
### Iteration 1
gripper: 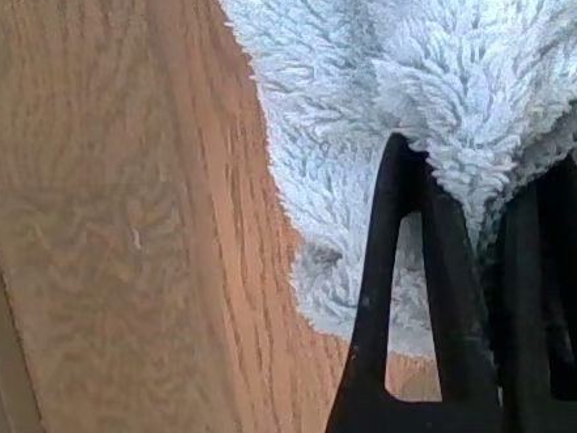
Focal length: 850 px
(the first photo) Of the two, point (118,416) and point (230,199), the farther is point (118,416).

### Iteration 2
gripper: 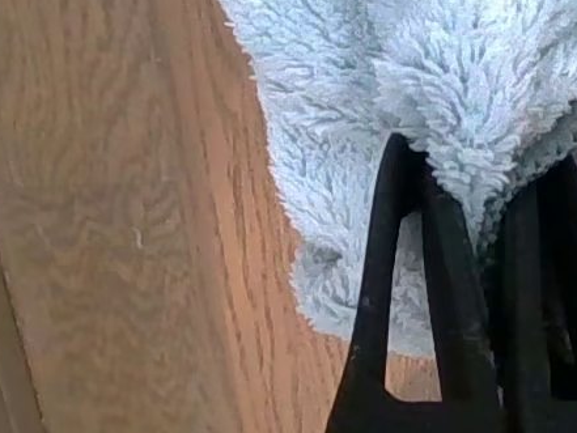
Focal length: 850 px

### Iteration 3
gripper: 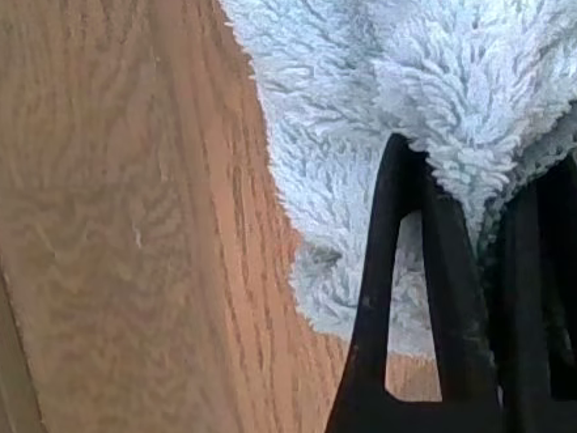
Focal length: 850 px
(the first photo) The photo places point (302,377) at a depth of 57.9 cm.
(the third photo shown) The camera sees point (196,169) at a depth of 51.7 cm.
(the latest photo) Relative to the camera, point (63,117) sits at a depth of 50.8 cm.
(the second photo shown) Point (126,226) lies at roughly 53.8 cm from the camera.
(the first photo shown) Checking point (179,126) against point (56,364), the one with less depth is point (179,126).
